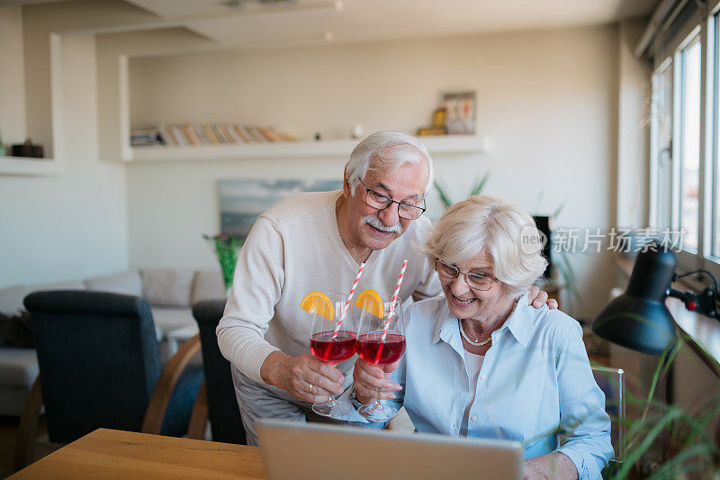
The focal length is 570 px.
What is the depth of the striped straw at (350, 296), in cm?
111.6
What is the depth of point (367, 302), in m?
1.127
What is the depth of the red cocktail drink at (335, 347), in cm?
116.3
